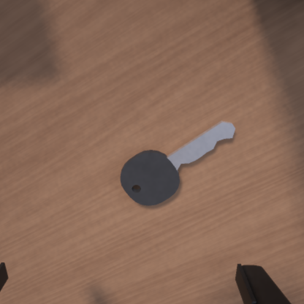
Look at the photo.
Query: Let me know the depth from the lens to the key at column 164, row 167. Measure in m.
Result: approximately 0.12 m
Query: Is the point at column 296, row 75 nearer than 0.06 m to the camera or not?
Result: no
